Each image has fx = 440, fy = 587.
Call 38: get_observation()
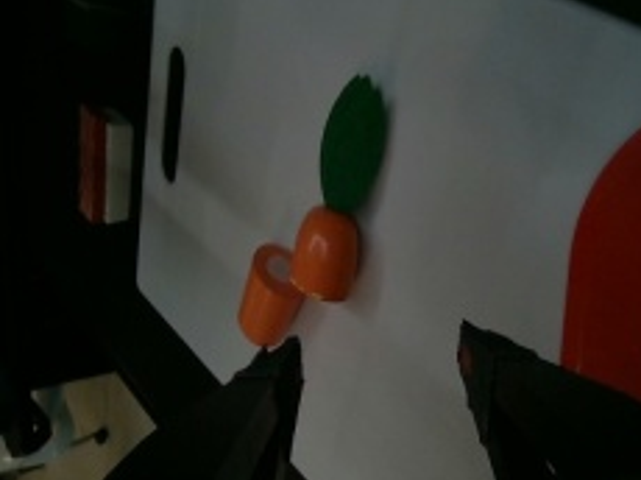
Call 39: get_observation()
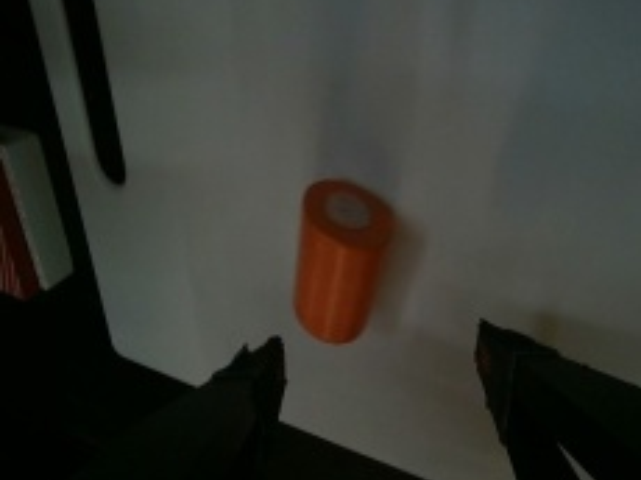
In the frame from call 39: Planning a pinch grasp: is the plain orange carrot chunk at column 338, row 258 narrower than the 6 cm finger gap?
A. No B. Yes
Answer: B.
